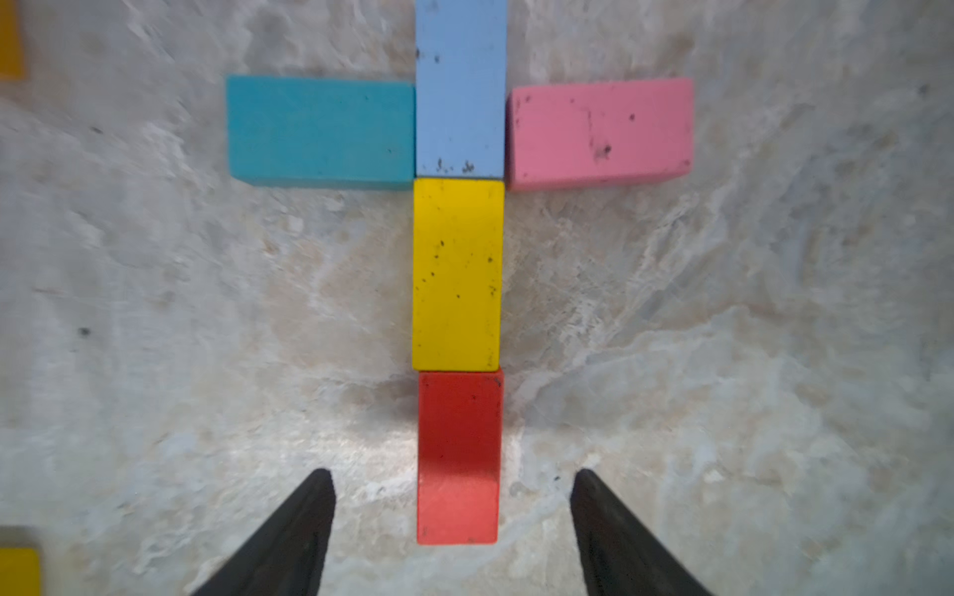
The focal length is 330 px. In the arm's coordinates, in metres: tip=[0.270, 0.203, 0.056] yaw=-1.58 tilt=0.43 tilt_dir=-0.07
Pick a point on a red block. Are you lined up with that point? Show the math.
Red block: pixel (458, 398)
Going straight down, the gripper lands at: (457, 450)
Gap right in the picture ≈ 0.001 m
Gap up in the picture ≈ 0.018 m
Picture right, in the arm's axes = (cos(yaw), sin(yaw)) = (cos(-1.58), sin(-1.58)) = (-0.009, -1.000)
Picture up, in the arm's axes = (-sin(yaw), cos(yaw)) = (1.000, -0.009)
Move = gap right · picture right + gap up · picture up = 0.001 · (-0.009, -1.000) + 0.018 · (1.000, -0.009) = (0.018, -0.001) m
Target = tip + move = (0.270, 0.203) + (0.018, -0.001) = (0.288, 0.202) m
Length of the move = √(0.018² + (-0.001)²) = 0.018 m
Lined up (within 0.02 m)? 0.018 < 0.02, so yes
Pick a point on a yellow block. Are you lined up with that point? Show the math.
Yellow block: pixel (458, 207)
Going straight down, the gripper lands at: (457, 450)
Gap right in the picture ≈ 0.000 m
Gap up in the picture ≈ 0.078 m
Picture right, in the arm's axes = (cos(yaw), sin(yaw)) = (cos(-1.58), sin(-1.58)) = (-0.009, -1.000)
Picture up, in the arm's axes = (-sin(yaw), cos(yaw)) = (1.000, -0.009)
Move = gap right · picture right + gap up · picture up = 0.000 · (-0.009, -1.000) + 0.078 · (1.000, -0.009) = (0.078, -0.001) m
Target = tip + move = (0.270, 0.203) + (0.078, -0.001) = (0.348, 0.202) m
Length of the move = √(0.078² + (-0.001)²) = 0.078 m
Lined up (within 0.02 m)? 0.078 ≥ 0.02, so no
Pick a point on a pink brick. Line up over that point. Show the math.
Pink brick: pixel (601, 133)
Going straight down, the gripper lands at: (457, 450)
Gap right in the picture ≈ 0.047 m
Gap up in the picture ≈ 0.101 m
Picture right, in the arm's axes = (cos(yaw), sin(yaw)) = (cos(-1.58), sin(-1.58)) = (-0.009, -1.000)
Picture up, in the arm's axes = (-sin(yaw), cos(yaw)) = (1.000, -0.009)
Move = gap right · picture right + gap up · picture up = 0.047 · (-0.009, -1.000) + 0.101 · (1.000, -0.009) = (0.101, -0.048) m
Target = tip + move = (0.270, 0.203) + (0.101, -0.048) = (0.371, 0.155) m
Length of the move = √(0.101² + (-0.048)²) = 0.112 m
Lined up to begin with (within 0.02 m)? 0.112 ≥ 0.02, so no
